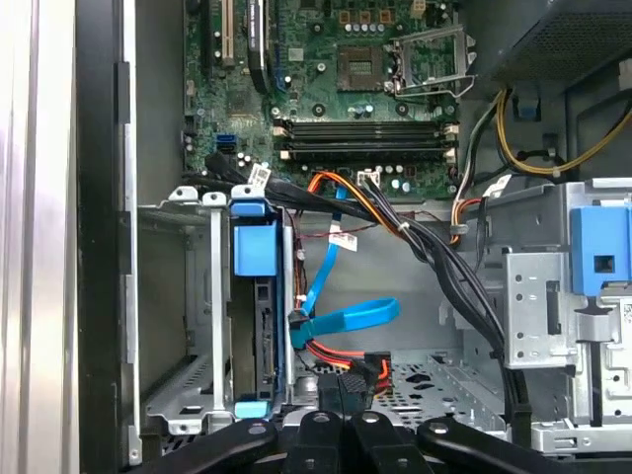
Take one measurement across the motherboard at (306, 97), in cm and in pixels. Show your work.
True size ≈ 24.4 cm
Endpoints: (184, 95), (457, 100)
Size in the image = √((457 − 184)² + (100 − 95)²) = 273 px
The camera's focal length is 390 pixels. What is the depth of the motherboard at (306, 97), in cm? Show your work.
Distance = focal length × true size ÷ size in the image = 390 × 24.4 ÷ 273 = 34.9 cm
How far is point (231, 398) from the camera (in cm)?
21.2
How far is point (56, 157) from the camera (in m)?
0.37
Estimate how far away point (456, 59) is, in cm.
33.7
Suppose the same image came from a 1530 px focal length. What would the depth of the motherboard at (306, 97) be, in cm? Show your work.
Distance = focal length × true size ÷ size in the image = 1530 × 24.4 ÷ 273 = 136.7 cm
